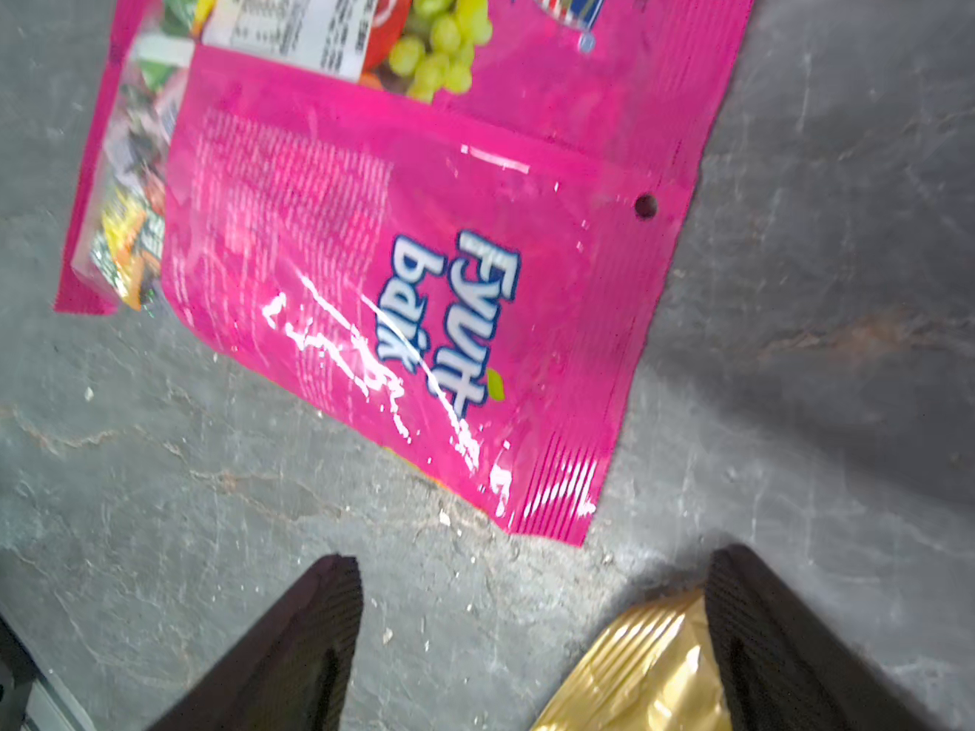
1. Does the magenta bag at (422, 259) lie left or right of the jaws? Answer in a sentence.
To grasp the magenta bag at (422, 259), the jaws have to slide left.
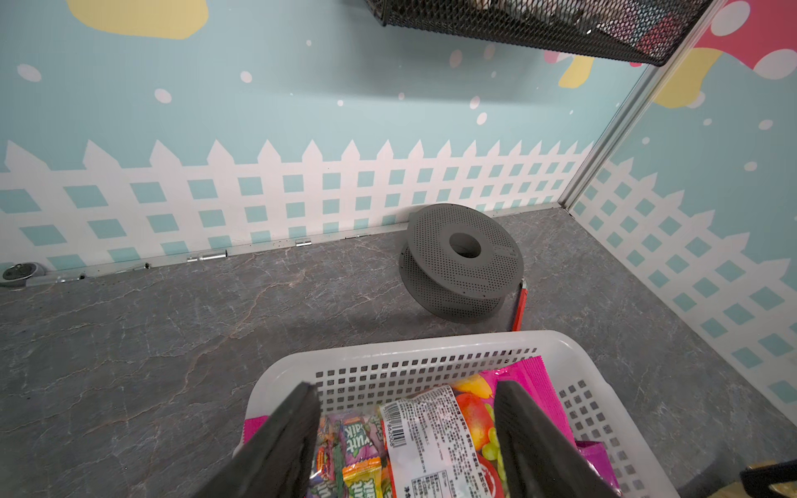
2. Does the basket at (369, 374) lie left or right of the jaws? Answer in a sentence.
To grasp the basket at (369, 374), the jaws have to slide left.
